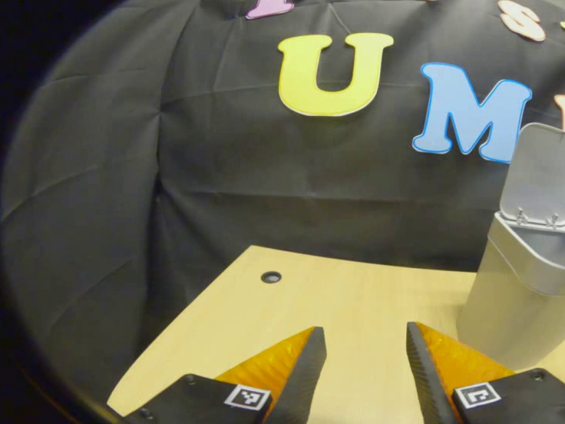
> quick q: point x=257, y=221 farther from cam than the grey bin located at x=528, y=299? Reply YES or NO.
YES
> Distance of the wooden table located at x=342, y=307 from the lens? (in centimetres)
The wooden table located at x=342, y=307 sits about 56.9 cm away.
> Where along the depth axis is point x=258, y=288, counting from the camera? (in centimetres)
The depth is 67.5 cm.
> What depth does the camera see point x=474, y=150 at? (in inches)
About 21.4 in.
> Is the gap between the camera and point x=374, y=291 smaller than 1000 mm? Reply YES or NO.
YES
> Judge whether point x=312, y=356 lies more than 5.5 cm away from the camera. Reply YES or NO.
YES
